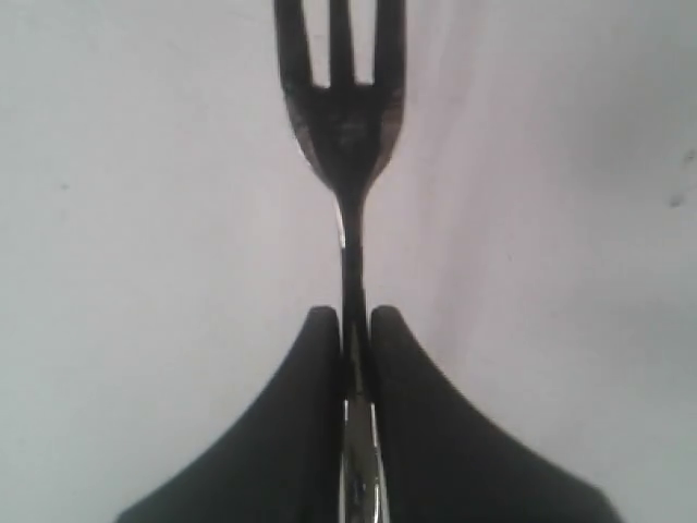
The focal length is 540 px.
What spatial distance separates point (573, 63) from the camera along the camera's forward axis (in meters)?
0.14

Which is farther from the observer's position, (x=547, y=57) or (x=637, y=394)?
(x=637, y=394)

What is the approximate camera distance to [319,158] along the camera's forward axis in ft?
0.35

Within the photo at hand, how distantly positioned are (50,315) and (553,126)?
16.0 centimetres

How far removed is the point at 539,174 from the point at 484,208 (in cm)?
1.8

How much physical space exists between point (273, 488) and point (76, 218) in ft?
0.40

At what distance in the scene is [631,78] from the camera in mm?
144

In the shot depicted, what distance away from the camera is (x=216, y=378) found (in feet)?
0.58

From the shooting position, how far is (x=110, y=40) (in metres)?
0.14

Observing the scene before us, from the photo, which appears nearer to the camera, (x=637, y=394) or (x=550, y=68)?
(x=550, y=68)

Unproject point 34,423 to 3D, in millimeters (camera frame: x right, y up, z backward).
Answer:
(-105, -61, -182)

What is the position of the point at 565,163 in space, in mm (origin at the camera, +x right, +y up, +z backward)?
(62, 22, -152)

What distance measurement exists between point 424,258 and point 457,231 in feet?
0.04

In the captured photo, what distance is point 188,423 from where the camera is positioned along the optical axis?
18.2 centimetres

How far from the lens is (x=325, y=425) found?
0.316ft

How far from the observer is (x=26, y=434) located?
0.18 m

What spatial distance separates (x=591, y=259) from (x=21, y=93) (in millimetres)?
168

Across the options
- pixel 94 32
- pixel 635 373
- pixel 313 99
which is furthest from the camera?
pixel 635 373

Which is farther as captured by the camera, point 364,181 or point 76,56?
point 76,56

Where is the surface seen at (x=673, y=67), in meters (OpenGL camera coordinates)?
(0.086, 0.046, -0.143)

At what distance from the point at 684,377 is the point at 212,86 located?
17.2cm

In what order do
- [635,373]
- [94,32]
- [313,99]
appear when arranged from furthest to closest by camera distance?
[635,373], [94,32], [313,99]

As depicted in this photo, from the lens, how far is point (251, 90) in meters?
0.15
